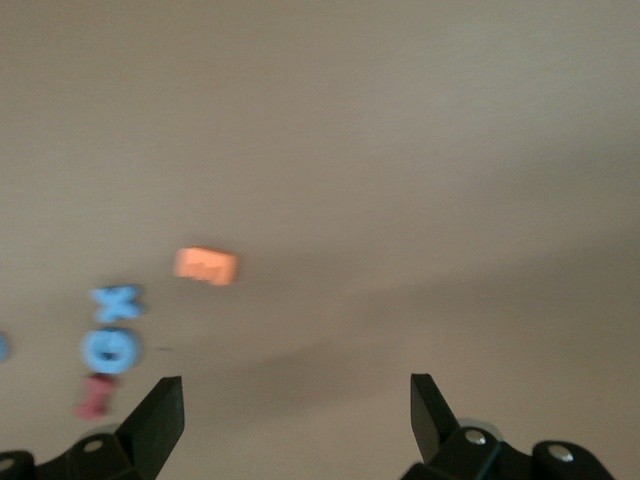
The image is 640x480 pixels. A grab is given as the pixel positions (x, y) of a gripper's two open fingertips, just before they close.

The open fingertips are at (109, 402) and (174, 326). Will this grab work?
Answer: No

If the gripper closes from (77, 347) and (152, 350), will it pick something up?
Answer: Yes

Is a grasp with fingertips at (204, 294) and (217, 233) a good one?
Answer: Yes

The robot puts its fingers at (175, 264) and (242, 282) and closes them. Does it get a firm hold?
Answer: Yes

